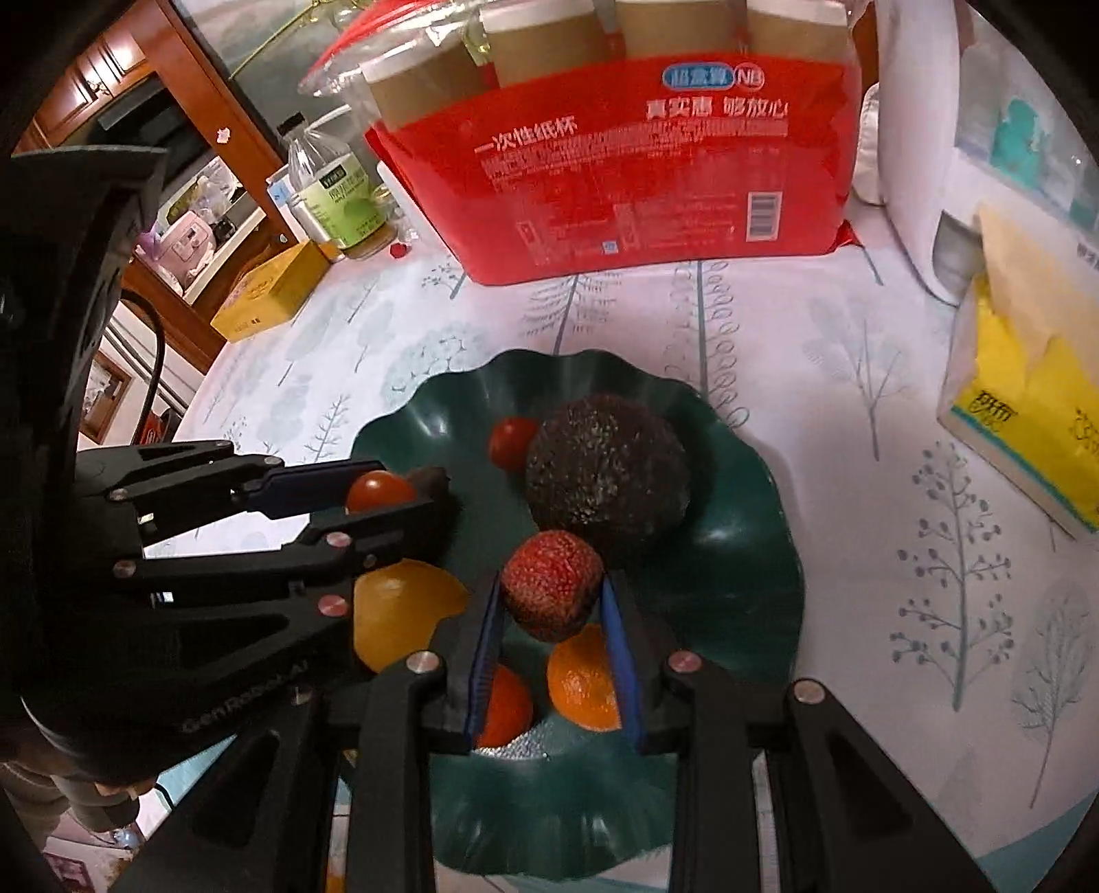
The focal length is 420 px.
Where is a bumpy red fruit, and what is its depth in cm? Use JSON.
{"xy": [551, 578], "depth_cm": 10.1}
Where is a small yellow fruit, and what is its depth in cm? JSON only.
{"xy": [402, 600], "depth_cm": 13.9}
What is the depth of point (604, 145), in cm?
16.5
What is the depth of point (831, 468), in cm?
16.1
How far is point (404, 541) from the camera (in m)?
0.130
